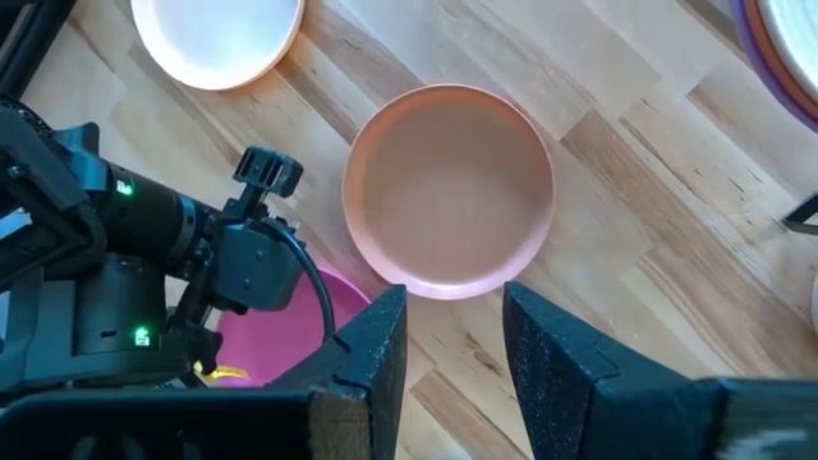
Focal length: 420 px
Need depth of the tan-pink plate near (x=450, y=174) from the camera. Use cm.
37.5
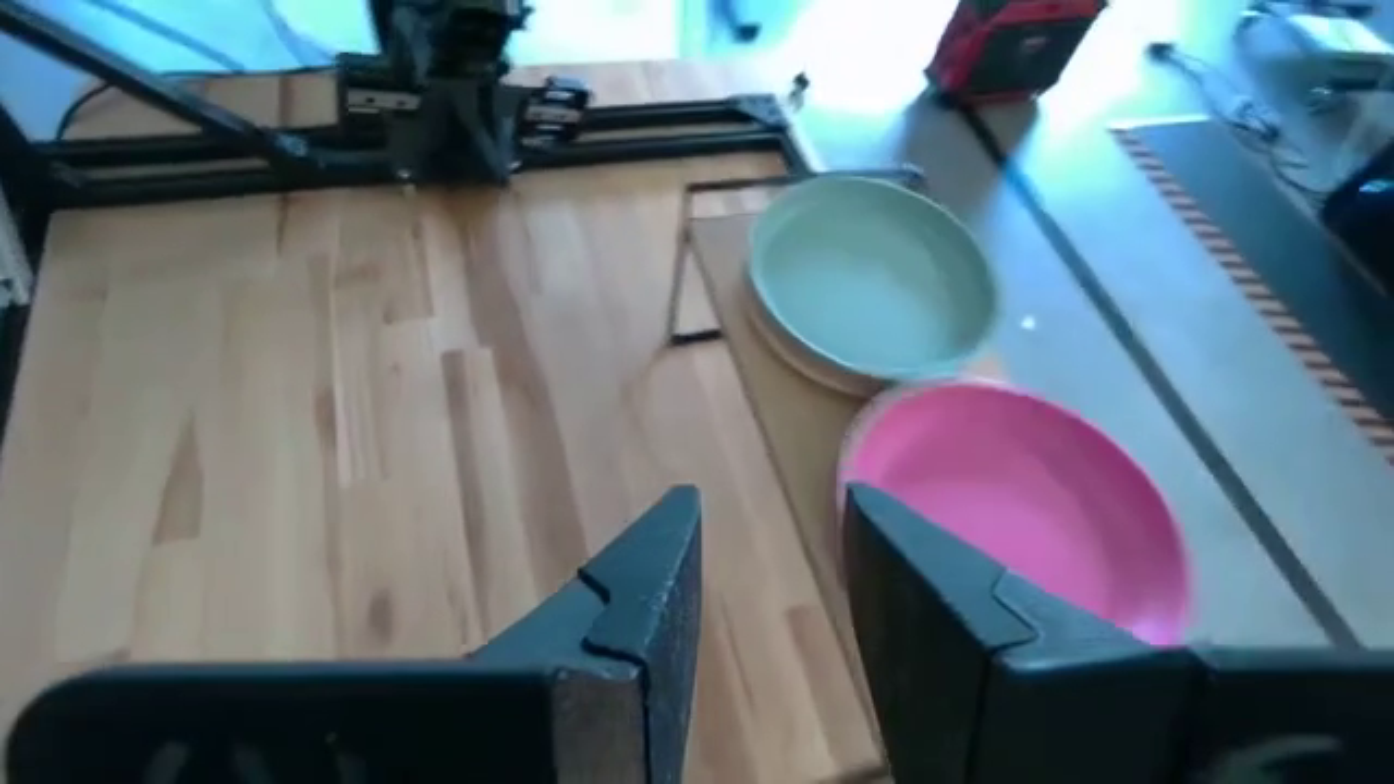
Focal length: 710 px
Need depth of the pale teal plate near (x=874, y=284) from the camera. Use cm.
53.2
